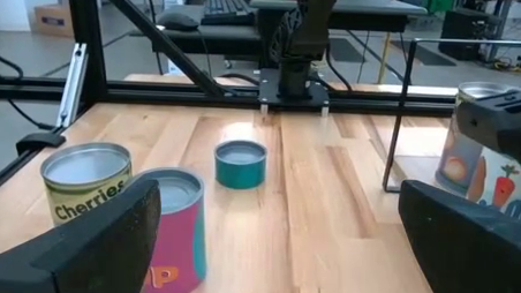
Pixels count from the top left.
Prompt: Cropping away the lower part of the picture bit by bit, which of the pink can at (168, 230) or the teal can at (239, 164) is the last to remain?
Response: The teal can

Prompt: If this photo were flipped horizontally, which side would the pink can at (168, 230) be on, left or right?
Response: Right

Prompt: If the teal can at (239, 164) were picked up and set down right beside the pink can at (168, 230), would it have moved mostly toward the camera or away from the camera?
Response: Toward the camera

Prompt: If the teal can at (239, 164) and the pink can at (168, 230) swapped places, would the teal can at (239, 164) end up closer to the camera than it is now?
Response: Yes

